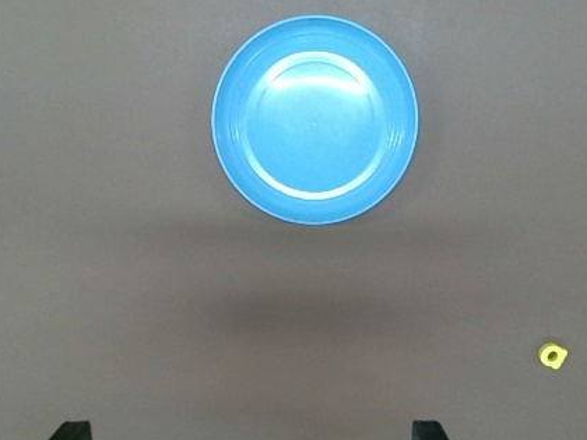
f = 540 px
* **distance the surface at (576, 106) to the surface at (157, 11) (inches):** 16.5
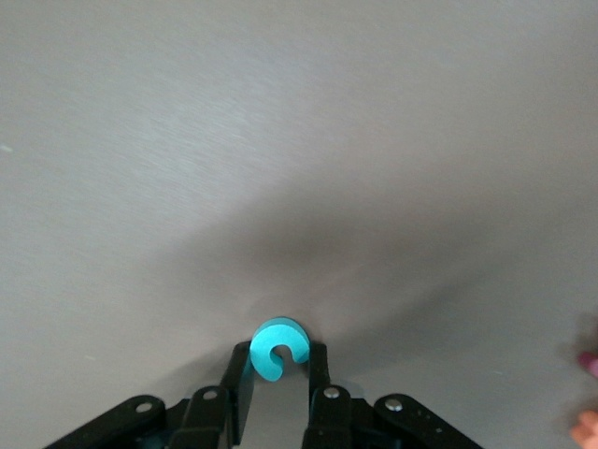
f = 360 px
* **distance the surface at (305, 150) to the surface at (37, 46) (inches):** 4.5
